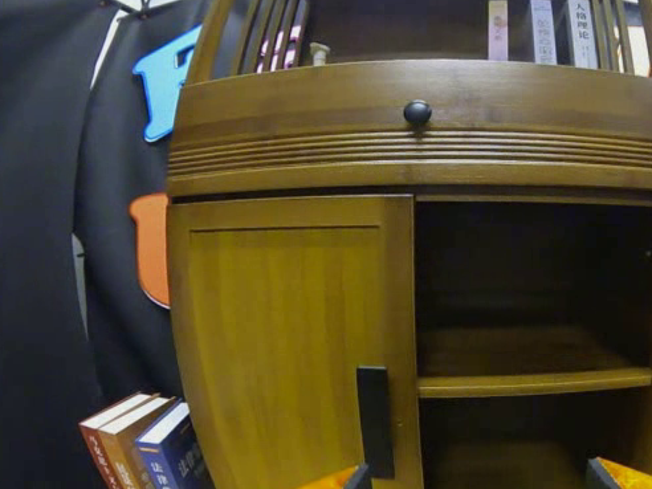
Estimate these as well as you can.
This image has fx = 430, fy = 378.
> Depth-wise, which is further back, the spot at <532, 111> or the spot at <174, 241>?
the spot at <174, 241>
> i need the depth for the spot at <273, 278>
43.5 cm
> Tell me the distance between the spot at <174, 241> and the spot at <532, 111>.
40.9 cm
